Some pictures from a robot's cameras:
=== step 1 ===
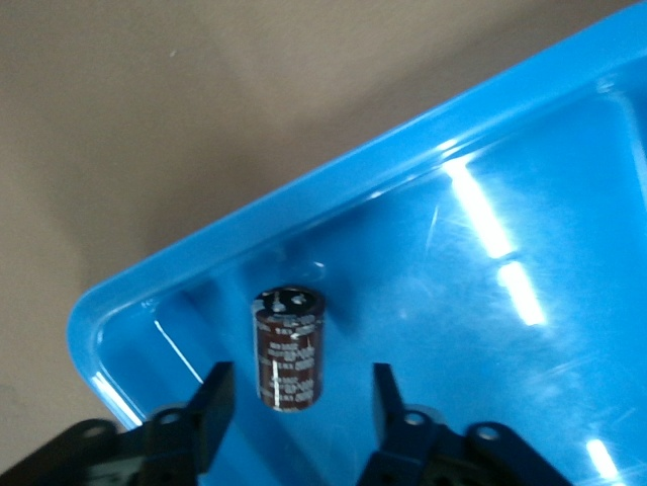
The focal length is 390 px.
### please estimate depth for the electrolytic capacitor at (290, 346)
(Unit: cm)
14.2 centimetres

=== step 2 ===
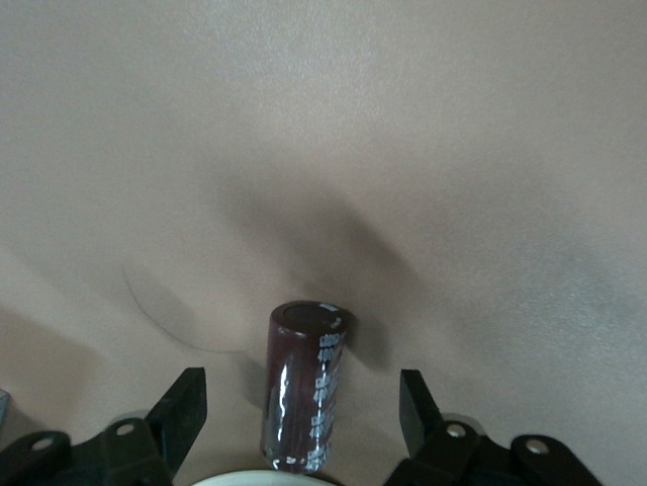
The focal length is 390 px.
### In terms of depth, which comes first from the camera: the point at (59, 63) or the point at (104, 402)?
The point at (59, 63)

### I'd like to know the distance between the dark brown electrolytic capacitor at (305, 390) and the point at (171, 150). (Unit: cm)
10.6 centimetres

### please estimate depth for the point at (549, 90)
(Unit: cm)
13.3 centimetres

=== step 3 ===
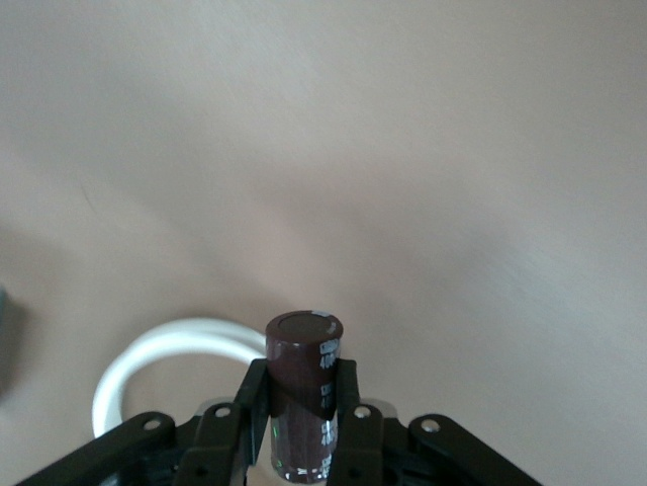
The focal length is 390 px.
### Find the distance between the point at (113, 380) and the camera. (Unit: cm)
27.7 centimetres

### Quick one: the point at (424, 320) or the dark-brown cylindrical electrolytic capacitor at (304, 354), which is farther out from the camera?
The point at (424, 320)

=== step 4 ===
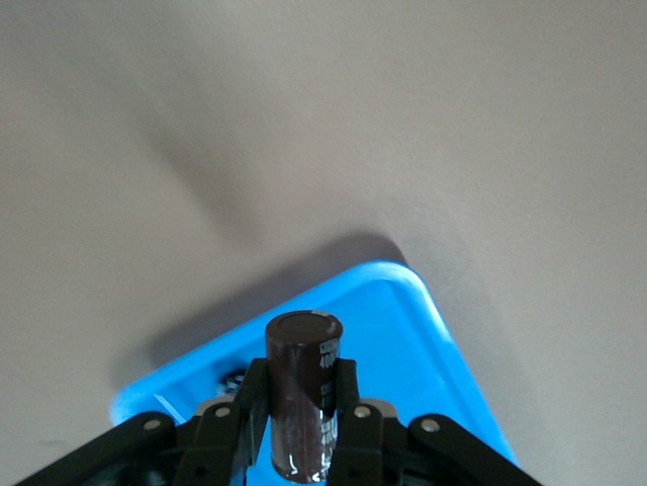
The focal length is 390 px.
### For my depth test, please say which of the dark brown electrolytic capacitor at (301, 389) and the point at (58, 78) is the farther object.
The point at (58, 78)

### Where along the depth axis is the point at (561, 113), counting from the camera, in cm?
25.9 centimetres

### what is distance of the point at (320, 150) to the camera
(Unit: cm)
26.1 centimetres

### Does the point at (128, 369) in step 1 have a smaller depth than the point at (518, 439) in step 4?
Yes

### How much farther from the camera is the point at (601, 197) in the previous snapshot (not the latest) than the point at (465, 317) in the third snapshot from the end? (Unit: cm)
9.4 centimetres

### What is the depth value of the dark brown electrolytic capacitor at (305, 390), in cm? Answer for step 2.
14.4 centimetres

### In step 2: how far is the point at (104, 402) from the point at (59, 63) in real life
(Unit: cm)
15.2 centimetres

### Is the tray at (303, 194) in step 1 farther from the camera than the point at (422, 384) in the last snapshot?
No

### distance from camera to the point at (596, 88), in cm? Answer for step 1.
13.0 centimetres

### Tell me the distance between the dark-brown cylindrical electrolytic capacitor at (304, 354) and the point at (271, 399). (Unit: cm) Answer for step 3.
2.6 centimetres

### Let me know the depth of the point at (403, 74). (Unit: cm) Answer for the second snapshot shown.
13.7 centimetres

